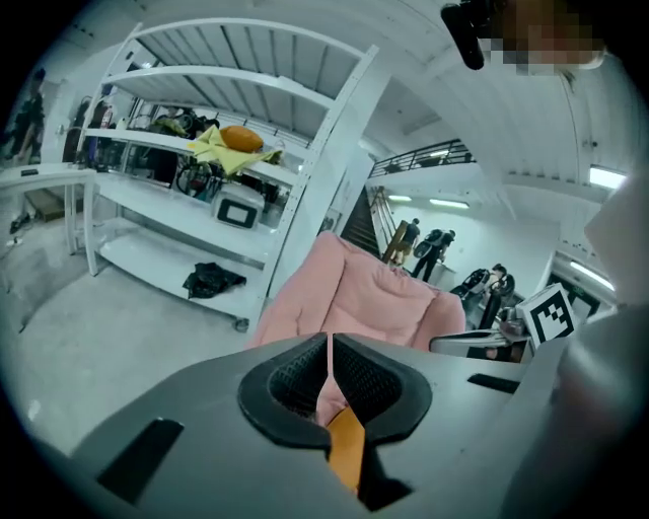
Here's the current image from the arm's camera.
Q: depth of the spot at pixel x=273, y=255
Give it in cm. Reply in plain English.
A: The depth of the spot at pixel x=273, y=255 is 74.7 centimetres.
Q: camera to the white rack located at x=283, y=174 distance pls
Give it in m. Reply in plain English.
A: From the lens, the white rack located at x=283, y=174 is about 0.616 metres away.
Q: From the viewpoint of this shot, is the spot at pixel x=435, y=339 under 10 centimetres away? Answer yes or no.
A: No
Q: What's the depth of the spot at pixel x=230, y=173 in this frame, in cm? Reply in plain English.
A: The spot at pixel x=230, y=173 lies at roughly 52.5 centimetres from the camera.
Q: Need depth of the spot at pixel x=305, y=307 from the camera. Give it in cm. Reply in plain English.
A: The spot at pixel x=305, y=307 is at a depth of 39.5 centimetres.
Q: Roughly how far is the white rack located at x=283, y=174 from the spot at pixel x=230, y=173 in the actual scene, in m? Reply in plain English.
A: The white rack located at x=283, y=174 and the spot at pixel x=230, y=173 sit about 0.227 metres from each other.
